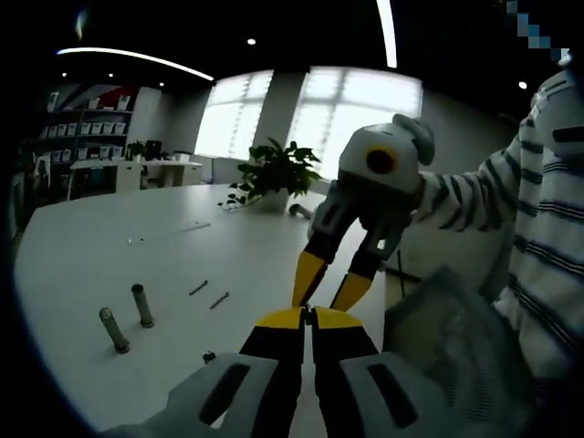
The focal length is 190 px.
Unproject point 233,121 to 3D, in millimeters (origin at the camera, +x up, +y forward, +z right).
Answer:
(1974, 3194, -1393)

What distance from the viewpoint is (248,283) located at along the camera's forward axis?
0.365 metres

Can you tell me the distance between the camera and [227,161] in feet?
5.524

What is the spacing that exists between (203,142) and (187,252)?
4171 mm

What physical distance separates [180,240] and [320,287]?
0.383 meters

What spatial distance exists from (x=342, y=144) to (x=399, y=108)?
0.986 meters

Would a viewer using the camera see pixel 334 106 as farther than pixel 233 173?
Yes

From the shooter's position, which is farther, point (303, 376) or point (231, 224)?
point (231, 224)

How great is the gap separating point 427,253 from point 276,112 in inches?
118.64

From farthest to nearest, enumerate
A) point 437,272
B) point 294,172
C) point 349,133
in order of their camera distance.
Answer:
1. point 349,133
2. point 294,172
3. point 437,272

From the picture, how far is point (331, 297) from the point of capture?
38.5 cm

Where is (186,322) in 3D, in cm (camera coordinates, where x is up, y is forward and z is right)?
(-14.7, 22.1, -17.6)

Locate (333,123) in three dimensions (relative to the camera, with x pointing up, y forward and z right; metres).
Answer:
(1.404, 2.443, 0.399)

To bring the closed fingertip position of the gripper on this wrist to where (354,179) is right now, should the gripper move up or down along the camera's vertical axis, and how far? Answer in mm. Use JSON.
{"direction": "up", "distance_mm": 100}

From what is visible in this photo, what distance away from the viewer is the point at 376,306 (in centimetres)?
38.1

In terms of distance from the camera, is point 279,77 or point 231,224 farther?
point 279,77

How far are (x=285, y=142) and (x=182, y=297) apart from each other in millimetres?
2796

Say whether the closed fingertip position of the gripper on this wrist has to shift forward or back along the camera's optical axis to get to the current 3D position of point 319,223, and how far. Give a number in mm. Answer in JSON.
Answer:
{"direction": "forward", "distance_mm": 54}

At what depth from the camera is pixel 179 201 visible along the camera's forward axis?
745mm

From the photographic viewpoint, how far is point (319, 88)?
241.4cm

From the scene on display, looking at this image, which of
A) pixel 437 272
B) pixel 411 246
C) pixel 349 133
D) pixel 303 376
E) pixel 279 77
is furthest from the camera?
pixel 279 77

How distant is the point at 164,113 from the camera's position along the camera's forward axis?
12.180 ft

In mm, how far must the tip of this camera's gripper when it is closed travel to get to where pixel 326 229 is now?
74

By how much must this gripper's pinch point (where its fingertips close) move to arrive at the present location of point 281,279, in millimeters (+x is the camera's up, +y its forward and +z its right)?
(-64, 294, -55)

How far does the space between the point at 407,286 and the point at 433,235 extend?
72.8 cm

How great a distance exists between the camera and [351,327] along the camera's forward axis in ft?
0.271

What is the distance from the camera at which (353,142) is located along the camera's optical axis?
0.498 feet
